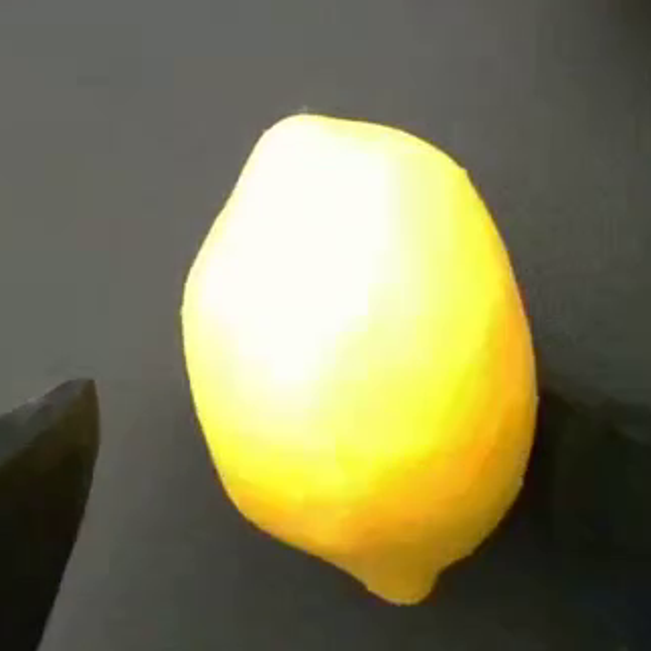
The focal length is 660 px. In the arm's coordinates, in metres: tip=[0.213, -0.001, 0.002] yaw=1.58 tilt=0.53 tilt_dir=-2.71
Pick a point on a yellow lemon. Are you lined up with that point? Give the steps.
Yellow lemon: pixel (362, 360)
Spot straight below the gripper: (304, 411)
Error right in the image ≈ 0.012 m
Error up in the image ≈ 0.008 m
Image right, in the arm's axes = (cos(yaw), sin(yaw)) = (cos(1.58), sin(1.58)) = (-0.009, 1.000)
Image up, in the arm's axes = (-sin(yaw), cos(yaw)) = (-1.000, -0.009)
Move = error right × image right + error up × image up = 0.012 × (-0.009, 1.000) + 0.008 × (-1.000, -0.009) = (-0.008, 0.012) m
New position = tip + move = (0.213, -0.001) + (-0.008, 0.012) = (0.205, 0.011) m
Distance to move = √((-0.008)² + 0.012²) = 0.014 m
Lined up (within 0.02 m)? 0.014 < 0.02, so yes
